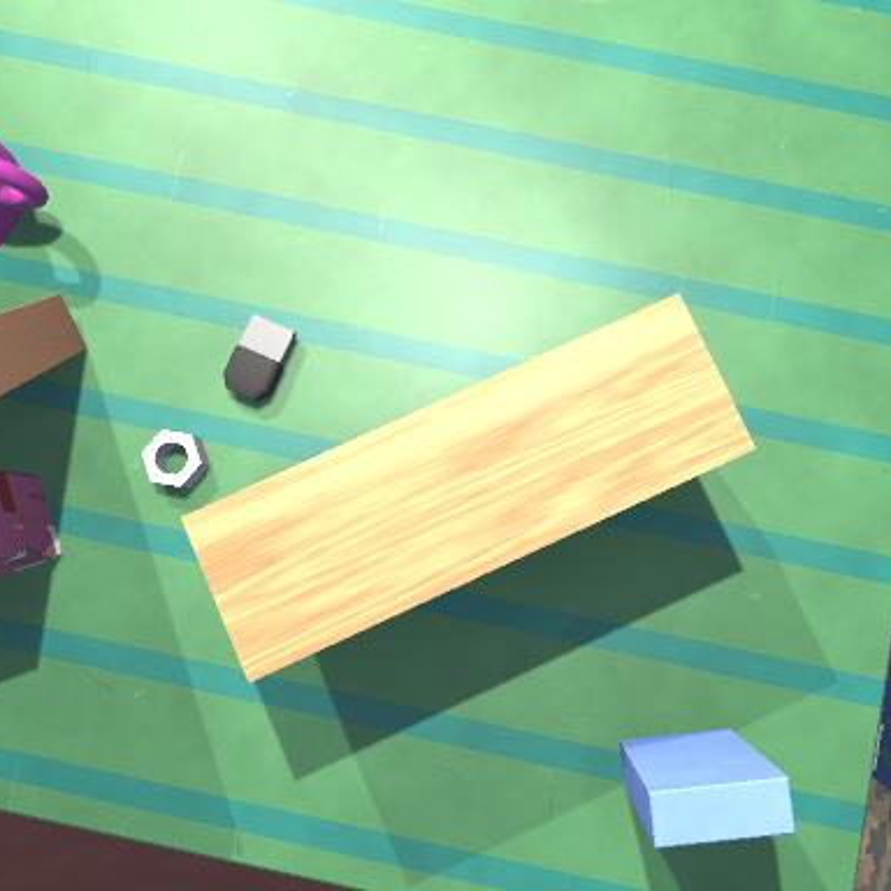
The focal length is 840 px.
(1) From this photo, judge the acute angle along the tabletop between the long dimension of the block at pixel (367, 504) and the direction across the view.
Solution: 24°.
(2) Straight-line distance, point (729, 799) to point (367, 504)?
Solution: 177 mm.
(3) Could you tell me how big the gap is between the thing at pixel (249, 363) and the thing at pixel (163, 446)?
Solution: 28 mm.
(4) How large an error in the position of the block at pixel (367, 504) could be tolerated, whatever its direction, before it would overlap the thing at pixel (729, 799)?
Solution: 102 mm.
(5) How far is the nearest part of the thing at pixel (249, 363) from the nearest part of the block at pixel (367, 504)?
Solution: 56 mm.
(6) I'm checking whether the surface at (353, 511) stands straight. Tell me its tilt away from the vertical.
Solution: 90°.
